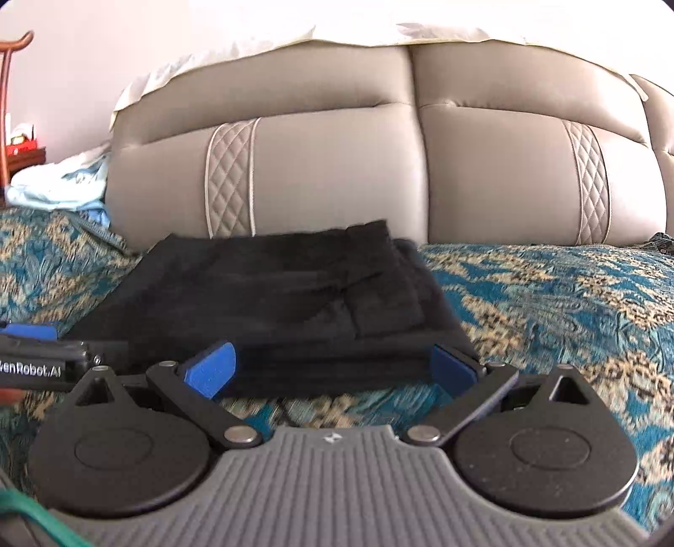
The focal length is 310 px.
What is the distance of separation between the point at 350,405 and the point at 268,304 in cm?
9.8

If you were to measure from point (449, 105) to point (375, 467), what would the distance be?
581mm

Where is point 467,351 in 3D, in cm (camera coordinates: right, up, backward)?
(7.7, -4.7, -16.5)

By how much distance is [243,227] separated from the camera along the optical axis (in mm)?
500

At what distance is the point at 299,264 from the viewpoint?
0.296 meters

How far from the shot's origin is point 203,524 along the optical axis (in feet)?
0.105

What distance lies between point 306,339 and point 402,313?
0.063 m

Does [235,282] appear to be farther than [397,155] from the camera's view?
No

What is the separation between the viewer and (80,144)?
0.818 m

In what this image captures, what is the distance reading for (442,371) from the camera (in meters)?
0.112

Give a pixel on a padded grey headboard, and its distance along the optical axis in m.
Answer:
(337,168), 0.480 m

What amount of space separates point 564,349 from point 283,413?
0.191 meters

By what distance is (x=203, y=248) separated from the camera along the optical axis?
1.178 feet

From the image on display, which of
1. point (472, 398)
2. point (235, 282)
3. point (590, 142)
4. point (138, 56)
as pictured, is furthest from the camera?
point (138, 56)

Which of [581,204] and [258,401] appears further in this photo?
[581,204]

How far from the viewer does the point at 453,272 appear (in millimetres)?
306

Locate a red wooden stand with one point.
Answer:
(4, 105)

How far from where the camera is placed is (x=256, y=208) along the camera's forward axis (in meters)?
0.491

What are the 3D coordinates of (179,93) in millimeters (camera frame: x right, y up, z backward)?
(-314, 356, -513)
